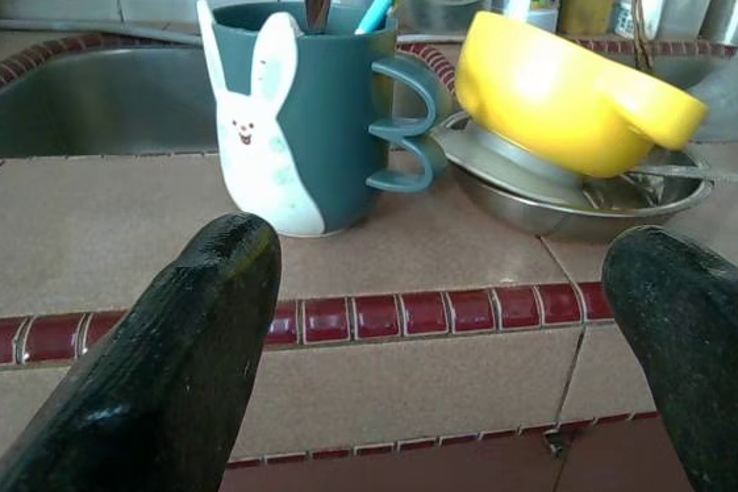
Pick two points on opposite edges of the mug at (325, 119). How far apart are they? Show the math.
Real size ~ 9.5 cm
Edge pixels: (217, 119), (441, 119)
Size in pixels = 441 - 217 = 224 px
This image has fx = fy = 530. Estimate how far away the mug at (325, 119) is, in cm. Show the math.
Distance = focal length * real size / size in pixels = 530 * 9.5 / 224 = 22.5 cm
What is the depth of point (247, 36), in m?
0.20
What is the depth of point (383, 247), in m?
0.25
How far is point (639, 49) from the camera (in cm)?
70.0
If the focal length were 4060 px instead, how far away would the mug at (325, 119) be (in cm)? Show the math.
Distance = focal length * real size / size in pixels = 4060 * 9.5 / 224 = 172.2 cm
